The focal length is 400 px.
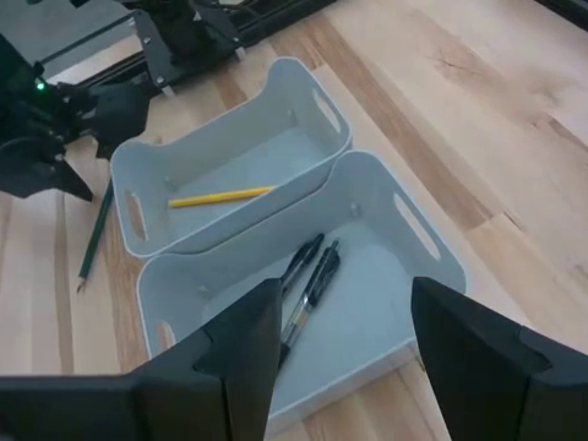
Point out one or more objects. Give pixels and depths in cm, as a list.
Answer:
- yellow pencil (222,196): 40.3 cm

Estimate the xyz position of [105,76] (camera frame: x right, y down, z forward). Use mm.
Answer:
(-270, -207, 579)

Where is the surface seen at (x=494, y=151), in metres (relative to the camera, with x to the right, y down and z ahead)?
(0.180, -0.062, 0.350)

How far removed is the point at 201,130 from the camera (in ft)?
1.303

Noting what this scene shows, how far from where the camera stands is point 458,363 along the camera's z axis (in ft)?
0.256

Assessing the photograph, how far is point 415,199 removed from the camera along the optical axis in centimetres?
34.9

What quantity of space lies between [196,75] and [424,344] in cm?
51.9

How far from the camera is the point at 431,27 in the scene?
457 mm

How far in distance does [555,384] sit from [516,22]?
19.07 inches

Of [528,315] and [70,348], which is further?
[70,348]

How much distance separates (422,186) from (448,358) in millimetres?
290

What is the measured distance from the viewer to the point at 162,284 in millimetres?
300

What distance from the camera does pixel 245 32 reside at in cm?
53.0

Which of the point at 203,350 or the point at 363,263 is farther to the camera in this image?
the point at 363,263

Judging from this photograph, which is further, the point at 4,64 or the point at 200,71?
the point at 200,71

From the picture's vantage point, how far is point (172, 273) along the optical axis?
306 mm

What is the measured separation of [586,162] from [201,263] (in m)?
0.326

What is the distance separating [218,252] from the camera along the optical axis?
1.052 feet
